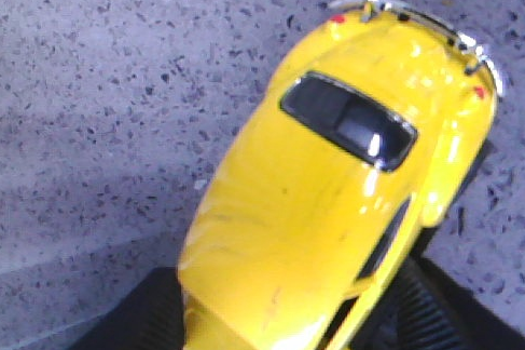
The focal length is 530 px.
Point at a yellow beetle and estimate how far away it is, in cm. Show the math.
Position in the image: (355, 151)
Endpoints: (225, 158), (401, 262)
Apparent size = sqrt((401 - 225)^2 + (262 - 158)^2) = 204 px
Real size ≈ 4.1 cm
Depth = focal length * real size / apparent size = 530 * 4.1 / 204 = 10.7 cm
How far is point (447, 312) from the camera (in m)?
0.090
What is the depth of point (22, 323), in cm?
21.4
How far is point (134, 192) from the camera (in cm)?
18.3
